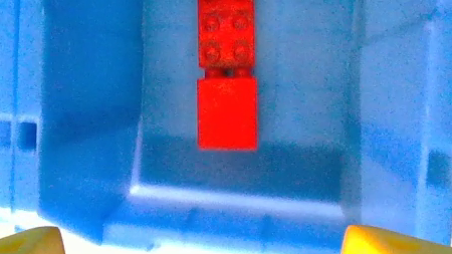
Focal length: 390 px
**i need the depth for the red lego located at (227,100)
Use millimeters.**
It's 210 mm away.

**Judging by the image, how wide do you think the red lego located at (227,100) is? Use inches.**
Probably around 1.2 in.

